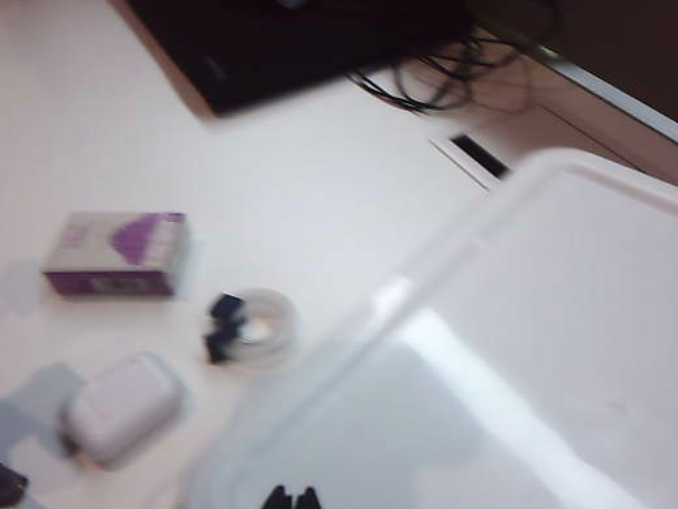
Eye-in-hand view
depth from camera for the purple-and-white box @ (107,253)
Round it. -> Approx. 36 centimetres
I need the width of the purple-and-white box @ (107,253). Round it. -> Approx. 5 centimetres
